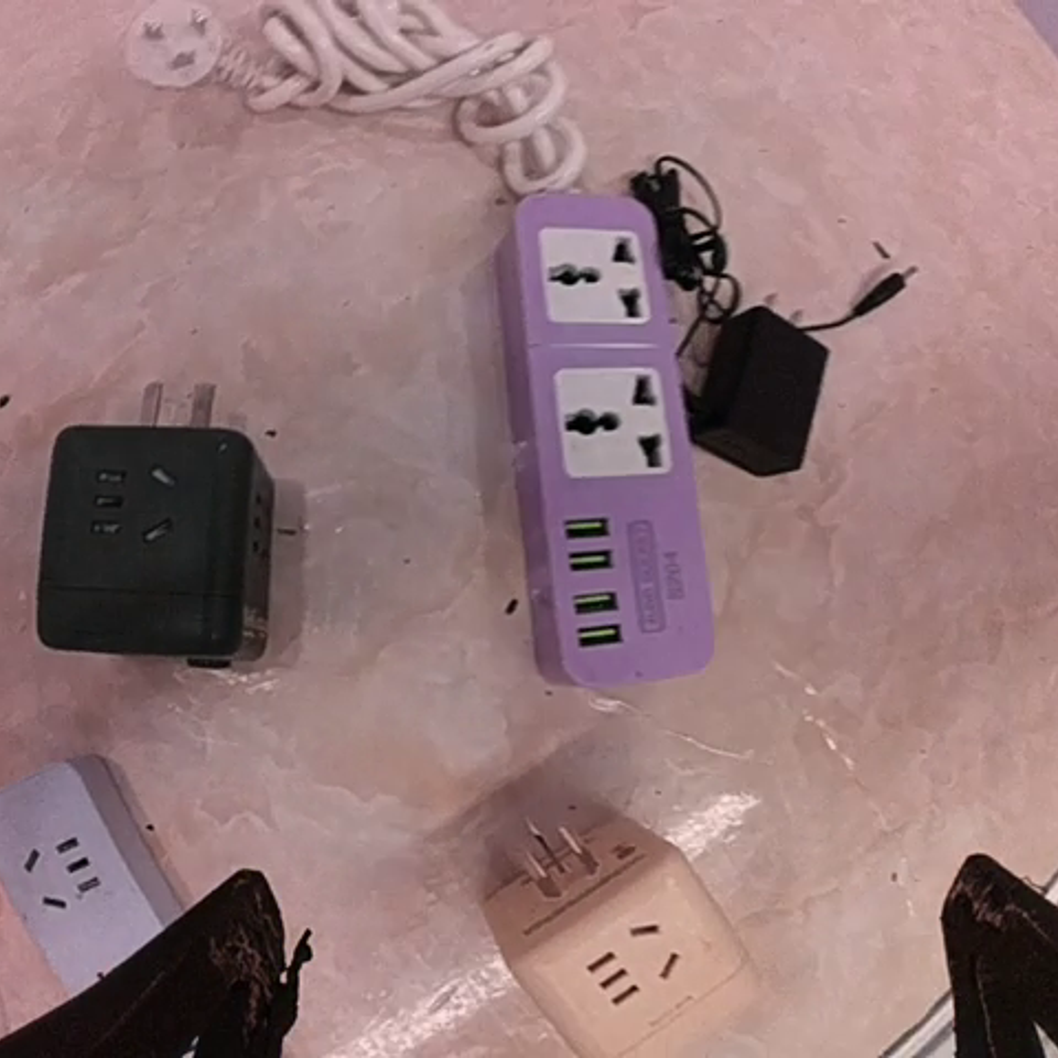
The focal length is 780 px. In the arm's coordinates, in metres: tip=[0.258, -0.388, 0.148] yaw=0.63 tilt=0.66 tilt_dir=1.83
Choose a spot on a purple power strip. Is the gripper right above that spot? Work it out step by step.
Purple power strip: at (605, 441)
Going straight down, the gripper lands at: (480, 763)
Gap right in the image ≈ 0.035 m
Gap up in the image ≈ 0.097 m
Image right, in the arm's axes = (cos(yaw), sin(yaw)) = (cos(0.63), sin(0.63)) = (0.808, 0.589)
Image up, in the arm's axes = (-sin(yaw), cos(yaw)) = (-0.589, 0.808)
Move = gap right × image right + gap up × image up = 0.035 × (0.808, 0.589) + 0.097 × (-0.589, 0.808) = (-0.029, 0.099) m
Target = tip + move = (0.258, -0.388) + (-0.029, 0.099) = (0.229, -0.289) m
Distance to move = √((-0.029)² + 0.099²) = 0.103 m
Lined up (within 0.02 m)? 0.103 ≥ 0.02, so no
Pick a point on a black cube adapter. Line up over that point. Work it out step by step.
Black cube adapter: at (155, 545)
Going straight down, the gripper lands at: (480, 763)
Gap right in the image ≈ -0.086 m
Gap up in the image ≈ 0.060 m
Image right, in the arm's axes = (cos(yaw), sin(yaw)) = (cos(0.63), sin(0.63)) = (0.808, 0.589)
Image up, in the arm's axes = (-sin(yaw), cos(yaw)) = (-0.589, 0.808)
Move = gap right × image right + gap up × image up = -0.086 × (0.808, 0.589) + 0.060 × (-0.589, 0.808) = (-0.105, -0.002) m
Target = tip + move = (0.258, -0.388) + (-0.105, -0.002) = (0.153, -0.390) m
Distance to move = √((-0.105)² + (-0.002)²) = 0.105 m
Lined up to begin with (within 0.02 m)? 0.105 ≥ 0.02, so no
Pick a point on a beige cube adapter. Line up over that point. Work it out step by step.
Beige cube adapter: at (622, 937)
Going straight down, the gripper lands at: (480, 763)
Gap right in the image ≈ 0.030 m
Gap up in the image ≈ -0.040 m
Image right, in the arm's axes = (cos(yaw), sin(yaw)) = (cos(0.63), sin(0.63)) = (0.808, 0.589)
Image up, in the arm's axes = (-sin(yaw), cos(yaw)) = (-0.589, 0.808)
Move = gap right × image right + gap up × image up = 0.030 × (0.808, 0.589) + (-0.040) × (-0.589, 0.808) = (0.048, -0.015) m
Target = tip + move = (0.258, -0.388) + (0.048, -0.015) = (0.306, -0.403) m
Distance to move = √(0.048² + (-0.015)²) = 0.050 m
Lined up to begin with (within 0.02 m)? 0.050 ≥ 0.02, so no
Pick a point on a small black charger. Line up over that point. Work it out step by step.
Small black charger: at (761, 393)
Going straight down, the gripper lands at: (480, 763)
Gap right in the image ≈ 0.091 m
Gap up in the image ≈ 0.119 m
Image right, in the arm's axes = (cos(yaw), sin(yaw)) = (cos(0.63), sin(0.63)) = (0.808, 0.589)
Image up, in the arm's axes = (-sin(yaw), cos(yaw)) = (-0.589, 0.808)
Move = gap right × image right + gap up × image up = 0.091 × (0.808, 0.589) + 0.119 × (-0.589, 0.808) = (0.003, 0.150) m
Target = tip + move = (0.258, -0.388) + (0.003, 0.150) = (0.261, -0.238) m
Distance to move = √(0.003² + 0.150²) = 0.150 m
Lined up to begin with (within 0.02 m)? 0.150 ≥ 0.02, so no
